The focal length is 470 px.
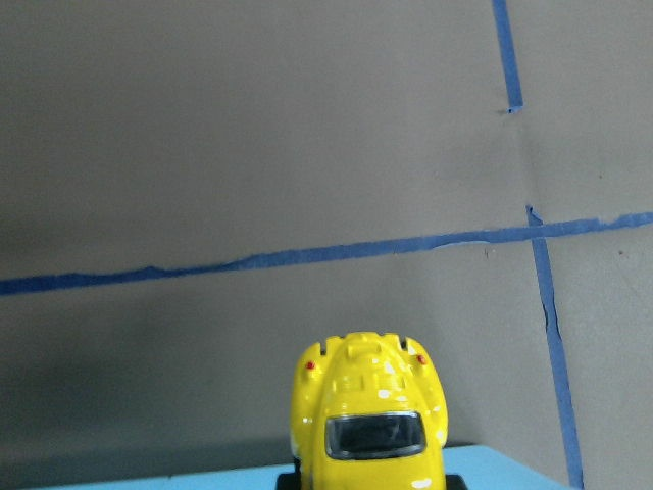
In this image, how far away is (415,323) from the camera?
31.1 cm

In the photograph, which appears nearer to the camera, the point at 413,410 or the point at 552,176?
the point at 413,410

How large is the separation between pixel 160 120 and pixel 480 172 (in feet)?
0.713

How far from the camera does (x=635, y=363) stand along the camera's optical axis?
322mm

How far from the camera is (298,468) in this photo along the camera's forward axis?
0.509 feet

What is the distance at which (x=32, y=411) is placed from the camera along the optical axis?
0.285 meters

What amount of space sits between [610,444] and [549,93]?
0.803 ft

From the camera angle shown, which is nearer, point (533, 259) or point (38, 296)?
point (38, 296)

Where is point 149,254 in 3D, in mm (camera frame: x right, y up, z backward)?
(-114, -7, -301)

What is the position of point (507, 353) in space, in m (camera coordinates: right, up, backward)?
(0.120, -0.074, -0.315)

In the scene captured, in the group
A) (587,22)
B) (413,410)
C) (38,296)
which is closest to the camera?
(413,410)

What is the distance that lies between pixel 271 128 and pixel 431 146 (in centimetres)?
10.9

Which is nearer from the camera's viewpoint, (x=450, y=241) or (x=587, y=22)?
(x=450, y=241)

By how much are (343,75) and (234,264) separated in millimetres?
149

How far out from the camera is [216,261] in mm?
304

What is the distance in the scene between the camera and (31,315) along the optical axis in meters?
0.291

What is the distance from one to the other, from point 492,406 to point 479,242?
109 millimetres

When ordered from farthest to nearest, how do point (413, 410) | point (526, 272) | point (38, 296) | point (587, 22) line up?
point (587, 22), point (526, 272), point (38, 296), point (413, 410)

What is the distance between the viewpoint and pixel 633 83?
34.2 cm

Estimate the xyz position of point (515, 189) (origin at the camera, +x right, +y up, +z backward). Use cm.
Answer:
(13.0, 3.7, -32.6)

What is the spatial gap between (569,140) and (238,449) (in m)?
0.306

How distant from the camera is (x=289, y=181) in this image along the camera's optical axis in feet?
1.028

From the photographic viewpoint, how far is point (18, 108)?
303 millimetres
